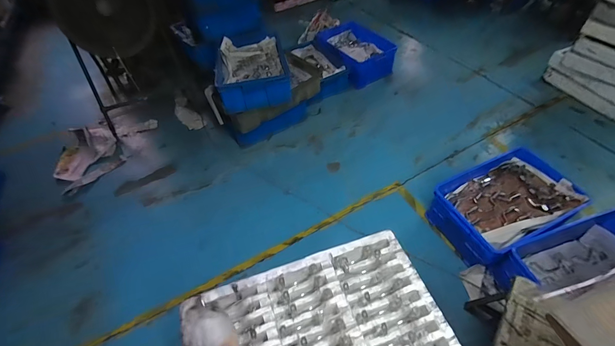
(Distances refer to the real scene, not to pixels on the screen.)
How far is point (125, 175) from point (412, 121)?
184.2 cm

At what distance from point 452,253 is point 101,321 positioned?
166.4 centimetres

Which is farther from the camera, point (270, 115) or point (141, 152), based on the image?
point (141, 152)

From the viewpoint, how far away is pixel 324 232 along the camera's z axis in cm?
144.2

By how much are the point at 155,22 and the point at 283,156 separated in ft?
3.817

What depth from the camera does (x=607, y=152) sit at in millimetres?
1719

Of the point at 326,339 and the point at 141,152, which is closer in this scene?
the point at 326,339

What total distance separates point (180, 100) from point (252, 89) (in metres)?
0.969

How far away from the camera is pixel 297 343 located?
683 mm

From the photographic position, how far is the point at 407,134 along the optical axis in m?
1.930

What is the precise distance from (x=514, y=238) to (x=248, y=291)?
1.100m

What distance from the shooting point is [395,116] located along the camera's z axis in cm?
205.4

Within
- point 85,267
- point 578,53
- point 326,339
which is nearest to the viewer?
point 326,339

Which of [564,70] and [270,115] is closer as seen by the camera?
[270,115]

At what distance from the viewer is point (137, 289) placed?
5.079ft

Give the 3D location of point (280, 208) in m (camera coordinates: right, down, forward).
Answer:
(-0.156, 0.207, 1.787)

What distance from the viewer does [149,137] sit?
82.19 inches

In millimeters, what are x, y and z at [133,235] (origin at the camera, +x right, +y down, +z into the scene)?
(-901, 321, 1573)

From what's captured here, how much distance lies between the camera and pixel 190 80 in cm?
217.6

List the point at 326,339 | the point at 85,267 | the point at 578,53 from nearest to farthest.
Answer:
the point at 326,339, the point at 85,267, the point at 578,53

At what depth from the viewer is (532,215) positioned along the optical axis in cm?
126.1

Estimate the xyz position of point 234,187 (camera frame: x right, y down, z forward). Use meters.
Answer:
(-0.426, 0.085, 1.773)

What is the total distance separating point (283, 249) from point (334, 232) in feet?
0.824
